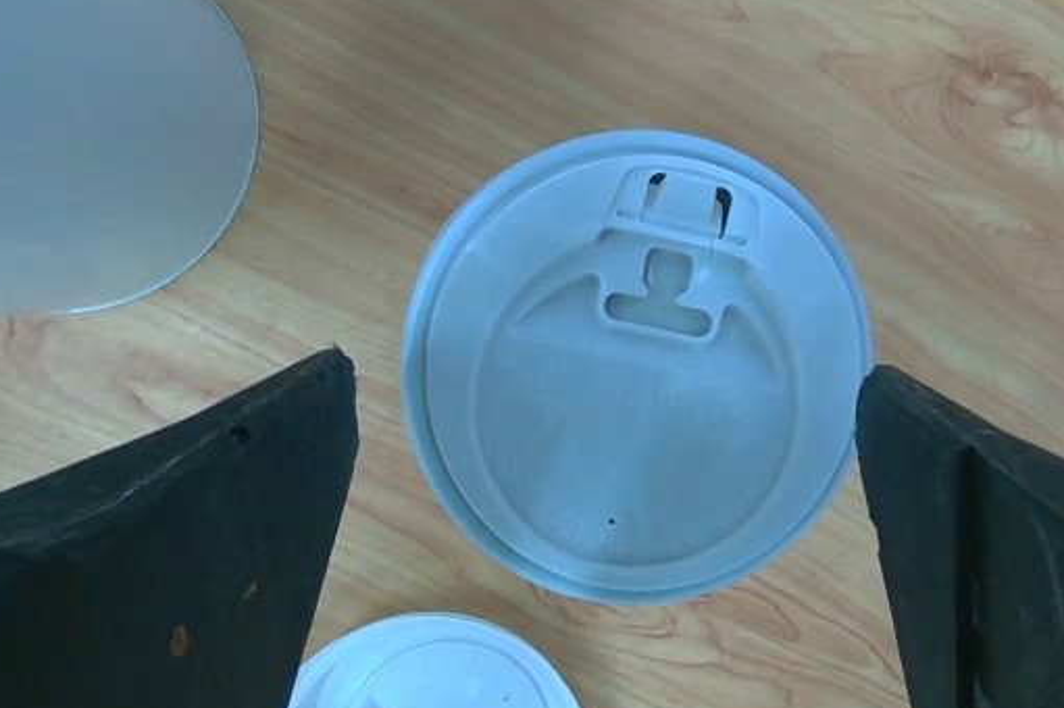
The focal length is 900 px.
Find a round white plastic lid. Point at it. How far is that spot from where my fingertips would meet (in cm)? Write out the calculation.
Where the fingertips would meet: pixel (604, 376), depth: about 14.9 cm
Round white plastic lid: pixel (640, 323), depth: about 16.0 cm
Ahead = object depth - fingertip depth = 16.0 - 14.9 = 1.1 cm
Right of the fingertips: about 0.6 cm
Down from the fingertips: about -0.8 cm
Straight-line distance = sqrt(ahead^2 + right^2 + down^2) = sqrt(1.1^2 + 0.6^2 + (-0.8)^2) = 1.5 cm
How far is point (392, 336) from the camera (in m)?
0.256
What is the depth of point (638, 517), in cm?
16.0
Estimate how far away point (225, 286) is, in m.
0.251
